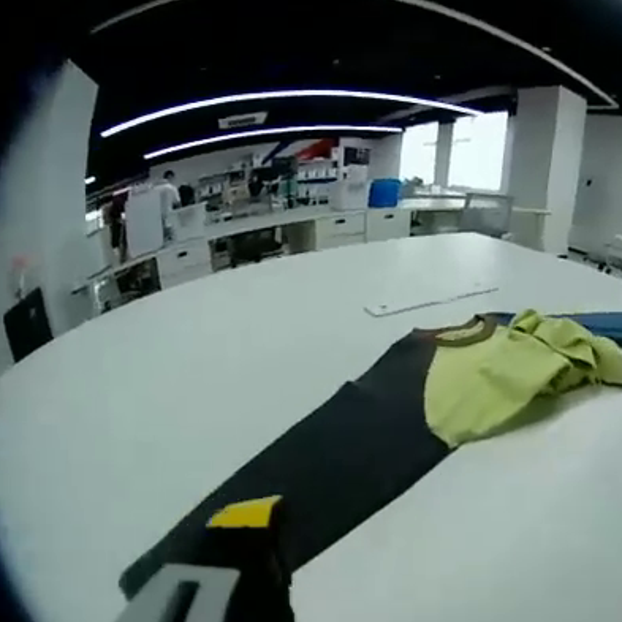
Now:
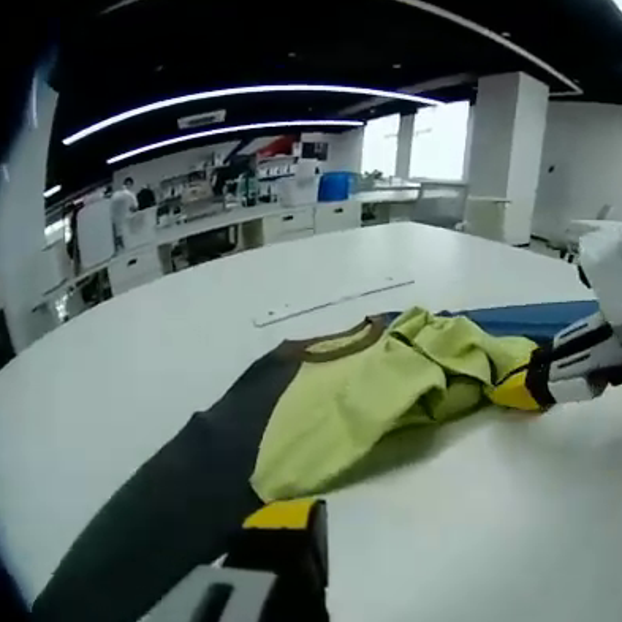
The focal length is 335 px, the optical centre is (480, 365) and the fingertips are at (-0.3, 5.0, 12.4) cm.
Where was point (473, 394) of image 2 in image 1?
[579, 375]
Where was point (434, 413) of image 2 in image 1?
[558, 386]
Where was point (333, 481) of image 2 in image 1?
[498, 428]
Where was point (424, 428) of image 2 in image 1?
[548, 396]
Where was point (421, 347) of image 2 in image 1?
[543, 338]
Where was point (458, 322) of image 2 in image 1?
[564, 322]
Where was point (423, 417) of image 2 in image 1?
[550, 388]
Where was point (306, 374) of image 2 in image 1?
[443, 355]
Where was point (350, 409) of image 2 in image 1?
[501, 378]
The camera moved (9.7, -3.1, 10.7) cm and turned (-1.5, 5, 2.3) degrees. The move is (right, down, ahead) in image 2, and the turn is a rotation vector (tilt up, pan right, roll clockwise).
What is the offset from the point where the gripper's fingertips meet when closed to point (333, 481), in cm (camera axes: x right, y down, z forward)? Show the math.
Same point in image 1: (498, 428)
Lens distortion: too large to triangulate
Depth ≈ 21.3 cm
Right of the camera ≈ -10.5 cm
Down from the camera ≈ 8.4 cm
Offset = (right, down, depth) - fingertips = (-10.5, 8.4, 21.3) - (-0.3, 5.0, 12.4) = (-10.2, 3.4, 8.9) cm
Between the fingers? no
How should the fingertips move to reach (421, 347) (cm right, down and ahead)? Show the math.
Same point in image 1: (543, 338)
Lens distortion: small
Without the rotation = (543, 338) rotated by (1.5, -5, -2.3) degrees = (512, 328)
Shift in x = 512 - 421 = 91 px
Pixels from centre = 512 - 480 = 32 px
Depth = (focal length · move right - pixels from centre · move ahead) / shift = (335 · 9.7 - 32 · 10.7) / 91 = (3249.5 - 342.4) / 91 = 2907.1 / 91 = 31.9 cm
Right of the camera = (x - centre x) · depth / focal length = (421 - 480) · 31.9 / 335 = -5.6 cm
Down from the camera = (y - centre y) · depth / focal length = (347 - 365) · 31.9 / 335 = -1.7 cm
Offset = (right, down, depth) - fingertips = (-5.6, -1.7, 31.9) - (-0.3, 5.0, 12.4) = (-5.3, -6.7, 19.5) cm
Between the fingers? no
